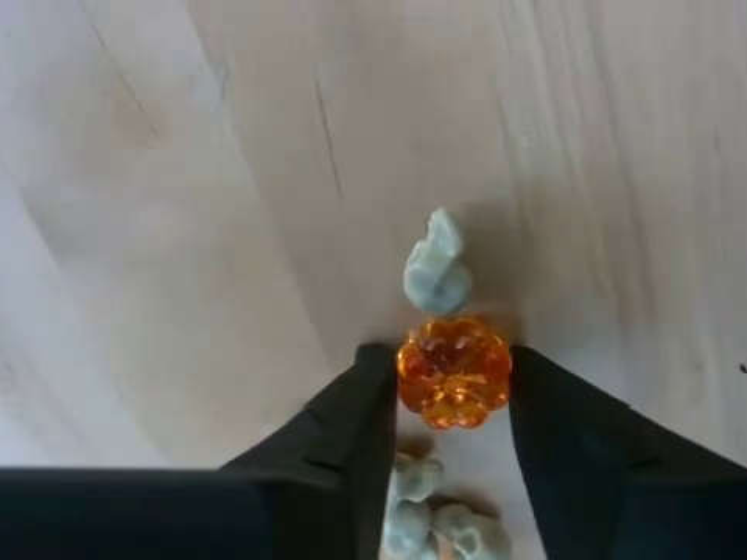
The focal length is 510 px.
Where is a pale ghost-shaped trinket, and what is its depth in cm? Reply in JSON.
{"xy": [439, 266], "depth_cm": 8.8}
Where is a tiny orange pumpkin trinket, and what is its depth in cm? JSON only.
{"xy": [453, 371], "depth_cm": 8.7}
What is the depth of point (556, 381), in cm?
8.5
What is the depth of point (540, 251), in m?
0.089
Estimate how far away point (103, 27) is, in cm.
7.5
